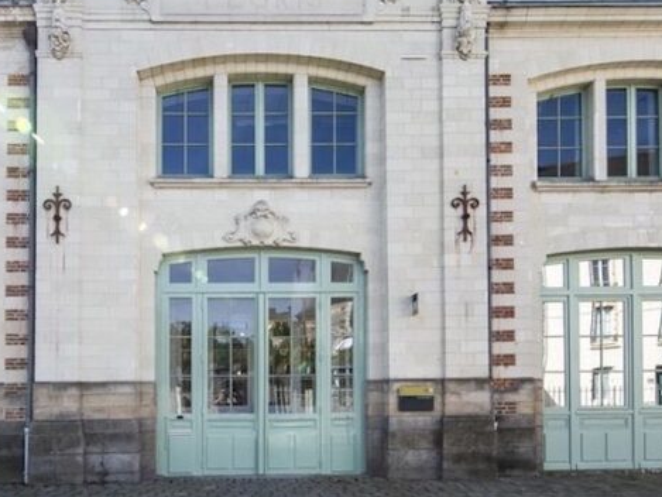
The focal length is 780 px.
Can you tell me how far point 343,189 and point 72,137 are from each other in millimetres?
3784

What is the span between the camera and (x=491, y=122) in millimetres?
11211

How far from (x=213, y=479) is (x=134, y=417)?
1.34m

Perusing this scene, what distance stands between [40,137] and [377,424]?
6.00 metres

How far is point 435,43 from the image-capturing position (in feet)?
35.9

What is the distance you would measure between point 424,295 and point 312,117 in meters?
2.98

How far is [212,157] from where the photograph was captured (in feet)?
35.8

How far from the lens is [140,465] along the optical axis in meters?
10.4

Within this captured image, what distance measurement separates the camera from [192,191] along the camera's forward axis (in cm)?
1077

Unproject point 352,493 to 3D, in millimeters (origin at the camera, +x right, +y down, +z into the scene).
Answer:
(235, 2973, 9760)

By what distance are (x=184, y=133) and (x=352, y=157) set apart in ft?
8.00

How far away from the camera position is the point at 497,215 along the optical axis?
11.2 m

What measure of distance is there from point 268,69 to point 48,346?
4.83 metres

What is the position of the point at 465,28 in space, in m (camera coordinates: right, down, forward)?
(1.83, -3.04, 10.85)

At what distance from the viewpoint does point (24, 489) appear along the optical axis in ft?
32.4

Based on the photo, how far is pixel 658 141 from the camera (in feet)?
39.3

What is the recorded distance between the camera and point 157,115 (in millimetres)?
10946

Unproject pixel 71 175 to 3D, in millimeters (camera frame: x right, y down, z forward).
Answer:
(-3512, -986, 10310)
